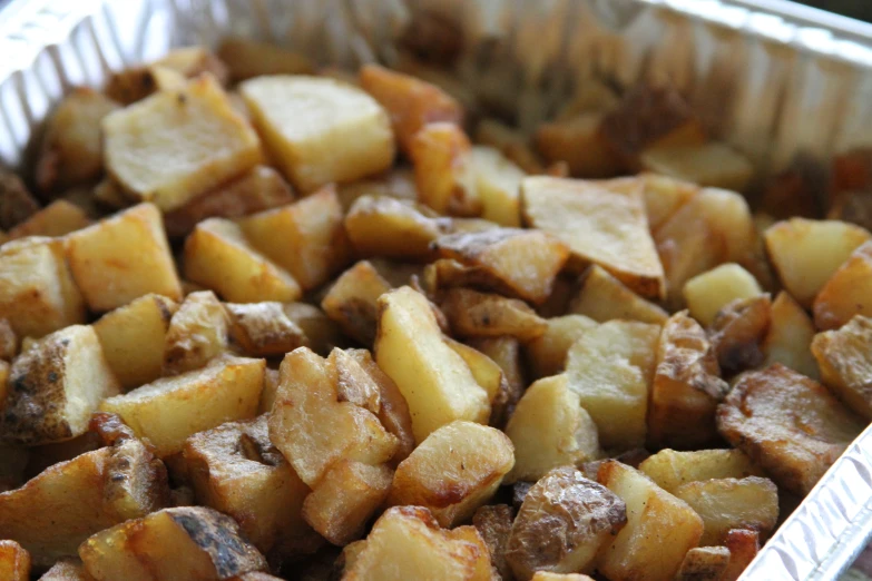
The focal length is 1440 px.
The object referred to as the diced potato at (190,402) is roughly 3.1 centimetres long.
